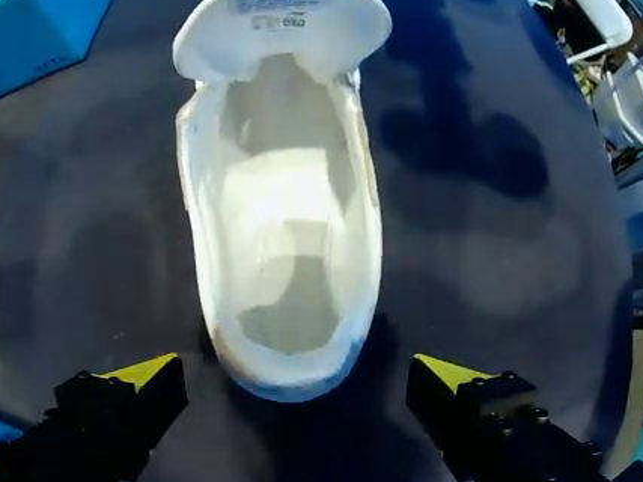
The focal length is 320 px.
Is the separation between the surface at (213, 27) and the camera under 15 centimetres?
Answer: Yes.
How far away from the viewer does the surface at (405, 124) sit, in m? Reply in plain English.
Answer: The surface at (405, 124) has a depth from the camera of 0.254 metres.
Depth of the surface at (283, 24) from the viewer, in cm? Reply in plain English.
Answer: Relative to the camera, the surface at (283, 24) sits at a depth of 9.8 centimetres.
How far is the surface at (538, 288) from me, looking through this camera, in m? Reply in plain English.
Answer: The distance from the camera to the surface at (538, 288) is 0.236 metres.
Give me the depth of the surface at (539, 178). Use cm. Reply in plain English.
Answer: The camera sees the surface at (539, 178) at a depth of 25.8 centimetres.
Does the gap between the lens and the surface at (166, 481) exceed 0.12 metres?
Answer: Yes.
